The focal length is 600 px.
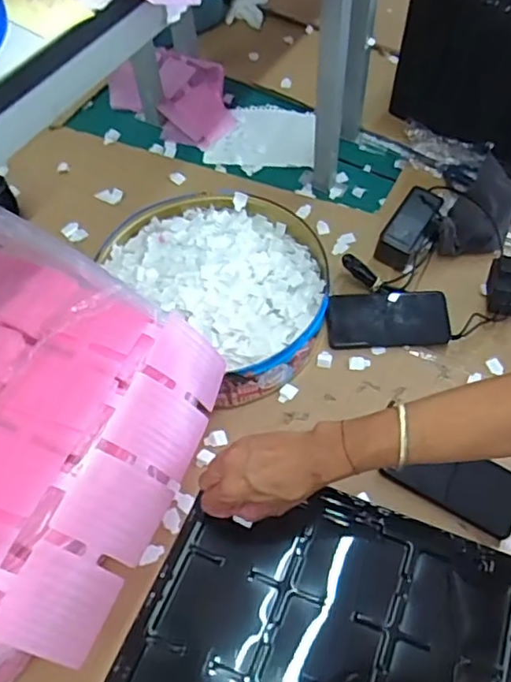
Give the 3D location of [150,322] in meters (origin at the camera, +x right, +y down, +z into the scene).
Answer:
(-0.103, -0.019, 0.620)

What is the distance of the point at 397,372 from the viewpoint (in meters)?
0.779

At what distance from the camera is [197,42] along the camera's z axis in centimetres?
108.1

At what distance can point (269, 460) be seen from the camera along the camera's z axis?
550mm

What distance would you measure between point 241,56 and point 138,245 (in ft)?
1.732

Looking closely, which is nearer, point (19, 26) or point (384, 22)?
point (19, 26)

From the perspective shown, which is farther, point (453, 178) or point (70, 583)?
point (453, 178)

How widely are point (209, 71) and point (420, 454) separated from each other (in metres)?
0.821

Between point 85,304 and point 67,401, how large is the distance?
9.3cm

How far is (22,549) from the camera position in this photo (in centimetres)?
54.5

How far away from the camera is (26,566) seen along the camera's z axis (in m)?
0.496

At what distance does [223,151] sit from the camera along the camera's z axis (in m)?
1.020

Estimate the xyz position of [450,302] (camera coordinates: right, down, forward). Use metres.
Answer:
(0.286, -0.056, 0.849)

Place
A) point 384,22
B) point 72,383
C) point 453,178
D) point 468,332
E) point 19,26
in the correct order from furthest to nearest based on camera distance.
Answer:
1. point 384,22
2. point 453,178
3. point 468,332
4. point 72,383
5. point 19,26

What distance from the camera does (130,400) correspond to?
57.7 centimetres

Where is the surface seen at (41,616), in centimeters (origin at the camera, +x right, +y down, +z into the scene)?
(-16.0, 20.9, 49.0)

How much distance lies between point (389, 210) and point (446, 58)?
24.6cm

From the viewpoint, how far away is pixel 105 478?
545 millimetres

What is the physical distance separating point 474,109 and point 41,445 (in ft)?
2.908

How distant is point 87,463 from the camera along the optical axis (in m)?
0.543

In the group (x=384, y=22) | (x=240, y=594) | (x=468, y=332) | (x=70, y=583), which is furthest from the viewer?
(x=384, y=22)

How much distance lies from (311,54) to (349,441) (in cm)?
91.1

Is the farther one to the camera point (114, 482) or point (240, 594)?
point (240, 594)
